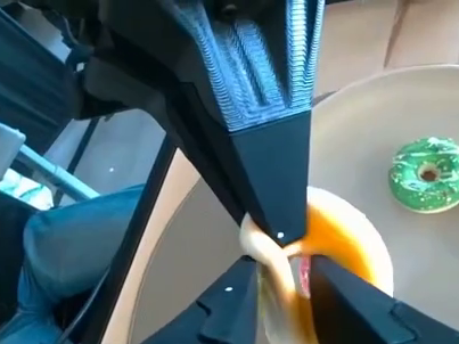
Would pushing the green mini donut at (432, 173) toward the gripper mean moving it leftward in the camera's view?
Yes.
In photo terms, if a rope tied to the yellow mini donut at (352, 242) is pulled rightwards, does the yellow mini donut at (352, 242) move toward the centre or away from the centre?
Away from the centre.
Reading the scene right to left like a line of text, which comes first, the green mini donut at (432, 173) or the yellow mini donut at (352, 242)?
The green mini donut.
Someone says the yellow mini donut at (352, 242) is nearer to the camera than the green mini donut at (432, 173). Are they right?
Yes.
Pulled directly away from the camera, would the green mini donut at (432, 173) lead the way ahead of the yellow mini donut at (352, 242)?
Yes.
